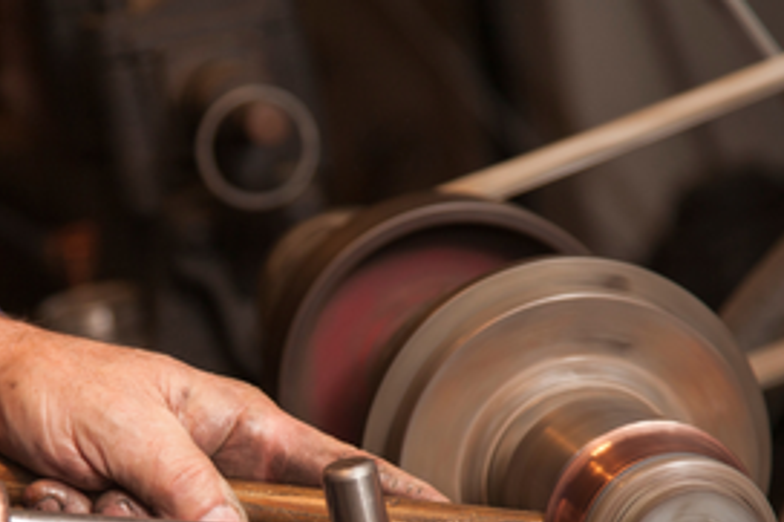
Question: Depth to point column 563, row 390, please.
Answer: ~31.3 inches

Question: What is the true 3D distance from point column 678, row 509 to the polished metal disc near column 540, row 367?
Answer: ~5.2 inches

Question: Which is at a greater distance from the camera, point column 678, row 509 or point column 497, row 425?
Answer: point column 497, row 425

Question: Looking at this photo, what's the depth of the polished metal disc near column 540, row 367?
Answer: ~31.7 inches

